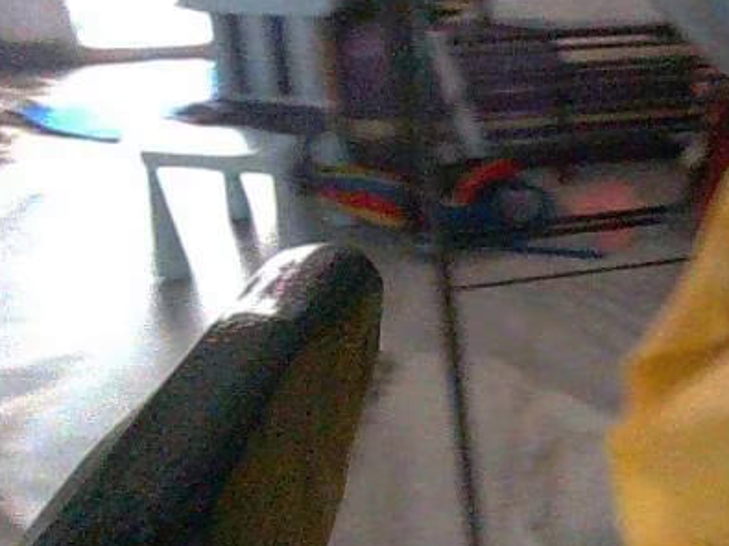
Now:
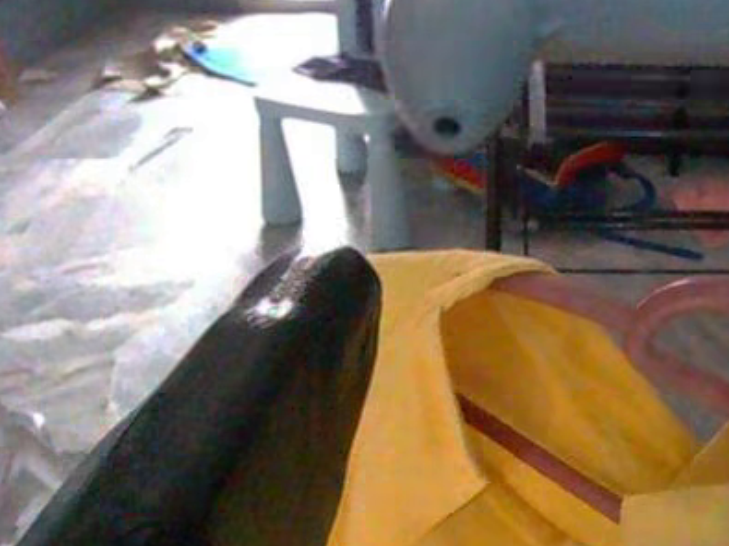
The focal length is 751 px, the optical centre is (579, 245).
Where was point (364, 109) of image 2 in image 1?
[256, 150]
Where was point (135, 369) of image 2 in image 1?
[36, 456]
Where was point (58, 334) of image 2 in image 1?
out of view
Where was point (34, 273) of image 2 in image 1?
out of view
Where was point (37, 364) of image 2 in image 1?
out of view
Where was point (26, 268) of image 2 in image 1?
out of view
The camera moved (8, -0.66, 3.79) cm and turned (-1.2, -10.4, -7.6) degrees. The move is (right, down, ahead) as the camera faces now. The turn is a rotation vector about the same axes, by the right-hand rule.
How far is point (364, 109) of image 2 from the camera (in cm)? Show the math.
Same point in image 1: (256, 150)
Lens distortion: small
Corrected for the turn = (256, 150) rotated by (1.2, 10.4, 7.6) degrees = (421, 109)
Disparity in x = 421 - 364 = 57 px
Pixels from centre = 421 - 579 = -158 px
Depth = (focal length · move right - pixels from centre · move ahead) / disparity = (751 · 8 - (-158) · 3.79) / 57 = (6008 - (-598.82)) / 57 = 6606.82 / 57 = 115.9 cm
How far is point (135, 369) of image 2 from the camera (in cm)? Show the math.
Same point in image 1: (36, 456)
Lens distortion: small
Corrected for the turn = (36, 456) rotated by (1.2, 10.4, 7.6) degrees = (204, 361)
Disparity in x = 204 - 135 = 69 px
Pixels from centre = 204 - 579 = -375 px
Depth = (focal length · move right - pixels from centre · move ahead) / disparity = (751 · 8 - (-375) · 3.79) / 69 = (6008 - (-1421.25)) / 69 = 7429.25 / 69 = 107.7 cm
